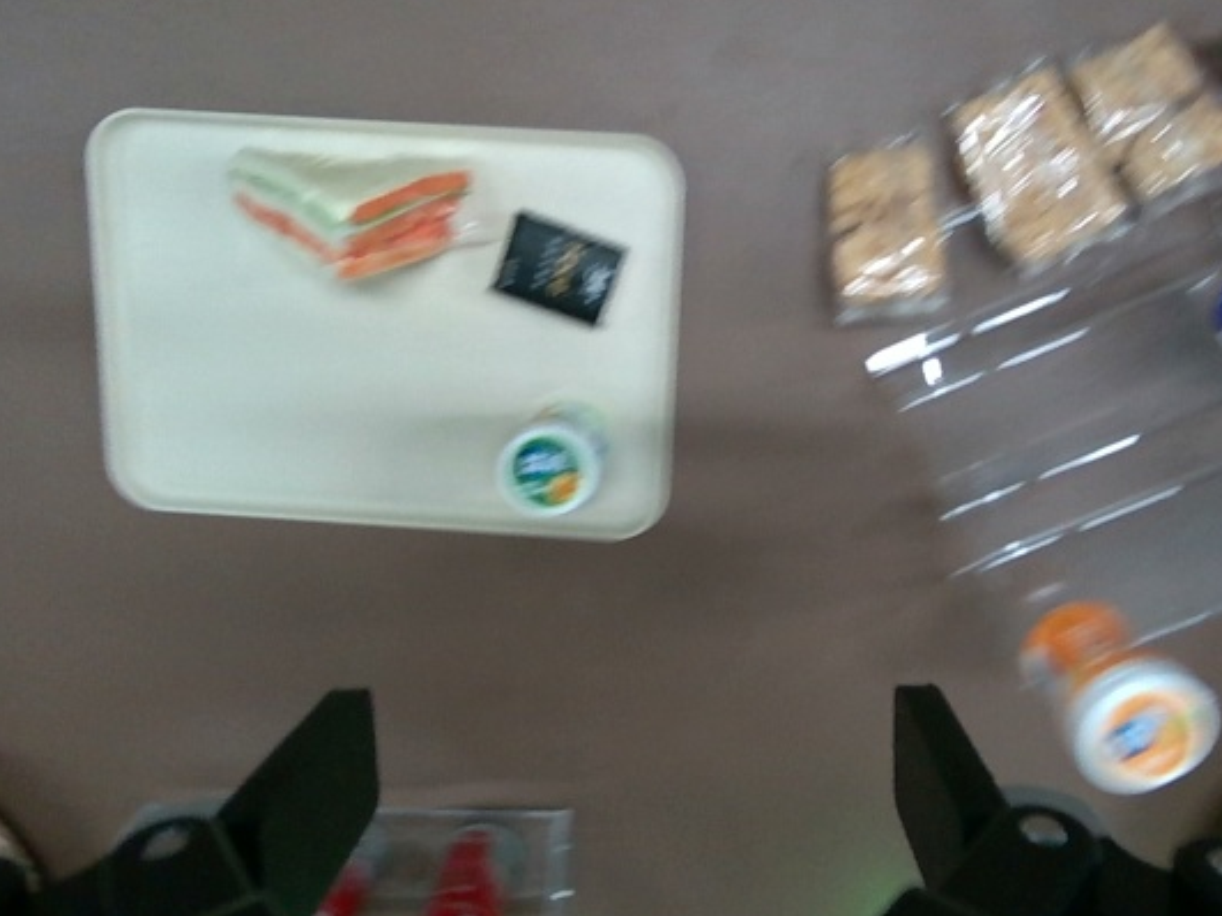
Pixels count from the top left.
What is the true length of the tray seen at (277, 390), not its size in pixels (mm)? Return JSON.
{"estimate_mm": 387}
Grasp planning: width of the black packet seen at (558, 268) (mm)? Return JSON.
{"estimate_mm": 68}
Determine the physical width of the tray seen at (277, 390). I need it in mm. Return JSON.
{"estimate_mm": 269}
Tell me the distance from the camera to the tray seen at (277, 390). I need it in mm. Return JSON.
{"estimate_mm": 598}
